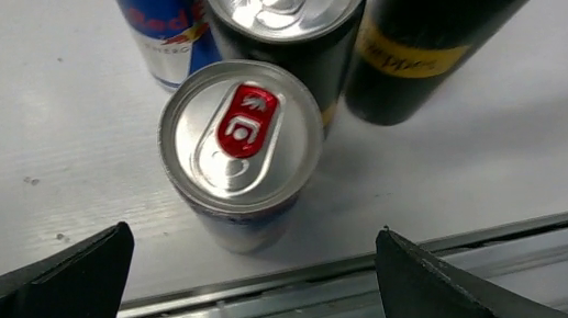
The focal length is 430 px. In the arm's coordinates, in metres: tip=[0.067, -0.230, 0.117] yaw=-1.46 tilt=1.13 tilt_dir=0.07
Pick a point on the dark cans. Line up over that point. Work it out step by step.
Dark cans: pixel (287, 3)
Where the gripper would land: (251, 238)
Gap right in the picture ≈ 0.009 m
Gap up in the picture ≈ 0.067 m
Picture right, in the arm's axes = (cos(yaw), sin(yaw)) = (cos(-1.46), sin(-1.46)) = (0.111, -0.994)
Picture up, in the arm's axes = (-sin(yaw), cos(yaw)) = (0.994, 0.111)
Move = gap right × picture right + gap up × picture up = 0.009 × (0.111, -0.994) + 0.067 × (0.994, 0.111) = (0.068, -0.002) m
Target = tip + move = (0.067, -0.230) + (0.068, -0.002) = (0.135, -0.232) m
Length of the move = √(0.068² + (-0.002)²) = 0.068 m
Already lined up (within 0.02 m)? 0.068 ≥ 0.02, so no
